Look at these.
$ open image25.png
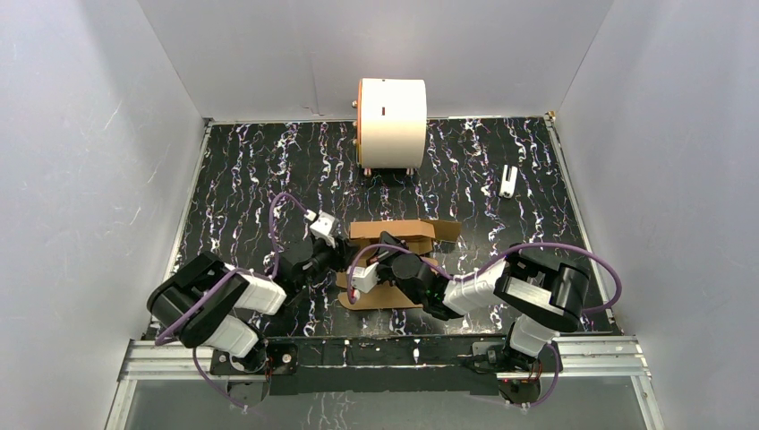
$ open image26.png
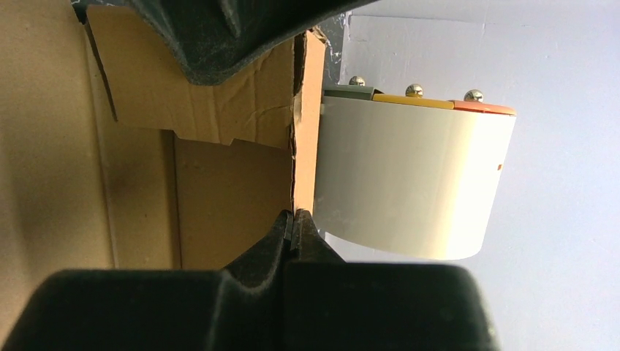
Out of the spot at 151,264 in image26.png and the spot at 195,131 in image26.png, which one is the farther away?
the spot at 151,264 in image26.png

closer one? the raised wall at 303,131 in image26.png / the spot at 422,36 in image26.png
the raised wall at 303,131 in image26.png

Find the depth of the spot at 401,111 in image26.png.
~0.320 m

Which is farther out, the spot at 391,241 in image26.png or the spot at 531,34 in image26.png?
the spot at 531,34 in image26.png

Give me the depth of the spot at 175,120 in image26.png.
~0.140 m

